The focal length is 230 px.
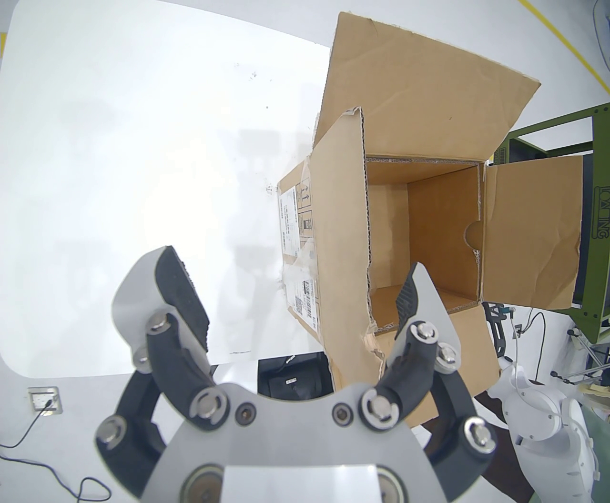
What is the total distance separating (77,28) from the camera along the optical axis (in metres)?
0.28

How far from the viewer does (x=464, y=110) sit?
27.2cm

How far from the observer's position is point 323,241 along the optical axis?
23.4 centimetres

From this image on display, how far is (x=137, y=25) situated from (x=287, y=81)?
0.814 feet

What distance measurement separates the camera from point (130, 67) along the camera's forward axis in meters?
0.32

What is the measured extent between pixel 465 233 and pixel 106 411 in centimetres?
135.0

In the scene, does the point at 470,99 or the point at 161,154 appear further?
the point at 161,154

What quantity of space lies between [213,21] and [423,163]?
16.19 inches

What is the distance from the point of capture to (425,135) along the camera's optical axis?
284 mm

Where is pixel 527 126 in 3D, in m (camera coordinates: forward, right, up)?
(0.767, 0.862, 0.476)

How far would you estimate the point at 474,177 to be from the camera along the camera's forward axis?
1.211 ft

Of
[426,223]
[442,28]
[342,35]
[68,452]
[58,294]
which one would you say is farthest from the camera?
[442,28]

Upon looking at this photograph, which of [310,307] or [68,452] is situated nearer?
[310,307]

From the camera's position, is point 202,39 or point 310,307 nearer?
point 310,307

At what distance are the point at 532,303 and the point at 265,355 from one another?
454mm

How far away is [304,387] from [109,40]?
1.05 metres

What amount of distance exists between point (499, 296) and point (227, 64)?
596 millimetres

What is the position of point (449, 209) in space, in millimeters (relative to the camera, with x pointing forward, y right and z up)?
(420, 288, 84)

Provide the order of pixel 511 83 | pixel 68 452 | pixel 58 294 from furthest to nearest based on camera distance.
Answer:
1. pixel 68 452
2. pixel 58 294
3. pixel 511 83

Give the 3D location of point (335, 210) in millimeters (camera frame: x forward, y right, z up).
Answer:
(196, 34, 38)

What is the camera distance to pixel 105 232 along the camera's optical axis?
32.5 cm

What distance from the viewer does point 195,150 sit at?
0.36 m

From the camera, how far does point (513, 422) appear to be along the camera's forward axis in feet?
1.14
